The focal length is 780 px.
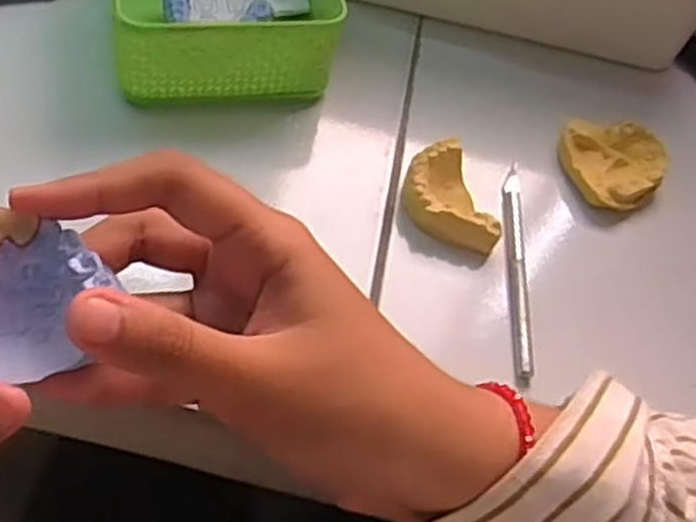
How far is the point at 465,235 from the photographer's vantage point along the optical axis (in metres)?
0.43

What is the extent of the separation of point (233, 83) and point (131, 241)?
0.754ft

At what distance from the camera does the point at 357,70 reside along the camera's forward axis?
1.838ft

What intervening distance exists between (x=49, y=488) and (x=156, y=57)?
1.342ft

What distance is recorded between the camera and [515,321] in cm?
41.6

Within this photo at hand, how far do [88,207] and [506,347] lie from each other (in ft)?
0.85

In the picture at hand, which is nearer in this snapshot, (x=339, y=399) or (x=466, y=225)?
(x=339, y=399)

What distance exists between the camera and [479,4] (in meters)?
0.51

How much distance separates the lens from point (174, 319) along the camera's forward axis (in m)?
0.20

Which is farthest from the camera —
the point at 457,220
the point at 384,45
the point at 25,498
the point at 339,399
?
the point at 25,498

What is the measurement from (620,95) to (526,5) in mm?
102

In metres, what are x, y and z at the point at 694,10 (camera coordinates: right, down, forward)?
(0.228, -0.166, 0.516)

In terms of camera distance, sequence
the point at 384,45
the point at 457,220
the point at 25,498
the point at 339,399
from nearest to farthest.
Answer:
the point at 339,399
the point at 457,220
the point at 384,45
the point at 25,498

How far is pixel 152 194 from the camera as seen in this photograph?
0.22 m

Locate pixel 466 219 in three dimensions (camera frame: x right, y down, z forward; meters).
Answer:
(0.063, -0.023, 0.425)

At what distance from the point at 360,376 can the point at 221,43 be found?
0.875ft

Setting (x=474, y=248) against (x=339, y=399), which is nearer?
(x=339, y=399)

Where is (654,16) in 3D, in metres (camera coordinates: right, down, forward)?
(0.203, -0.163, 0.519)

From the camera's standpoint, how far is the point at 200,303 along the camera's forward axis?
0.798 feet

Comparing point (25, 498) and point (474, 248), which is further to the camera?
point (25, 498)

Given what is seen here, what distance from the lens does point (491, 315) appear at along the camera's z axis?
1.389ft

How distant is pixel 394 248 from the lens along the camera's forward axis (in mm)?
450

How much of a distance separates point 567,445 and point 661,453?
4.4 centimetres
